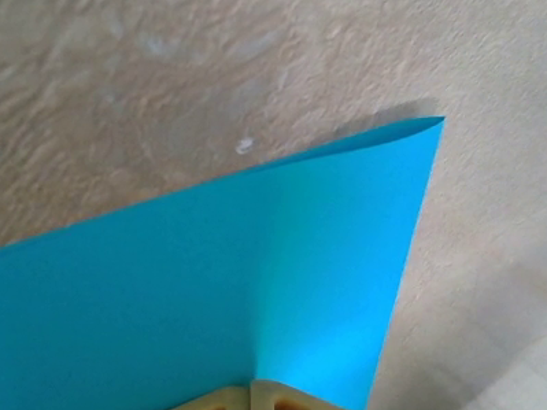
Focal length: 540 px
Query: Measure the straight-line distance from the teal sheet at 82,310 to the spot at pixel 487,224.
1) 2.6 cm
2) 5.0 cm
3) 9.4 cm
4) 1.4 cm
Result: 3) 9.4 cm
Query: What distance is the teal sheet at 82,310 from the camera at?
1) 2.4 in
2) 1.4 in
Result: 1) 2.4 in
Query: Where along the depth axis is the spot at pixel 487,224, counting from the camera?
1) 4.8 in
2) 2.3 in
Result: 1) 4.8 in
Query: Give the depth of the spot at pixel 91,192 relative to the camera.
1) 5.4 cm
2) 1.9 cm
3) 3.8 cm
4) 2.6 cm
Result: 1) 5.4 cm
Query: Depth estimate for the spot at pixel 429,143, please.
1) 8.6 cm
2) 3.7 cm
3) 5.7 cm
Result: 1) 8.6 cm
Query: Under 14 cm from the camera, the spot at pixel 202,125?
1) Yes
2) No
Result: 1) Yes
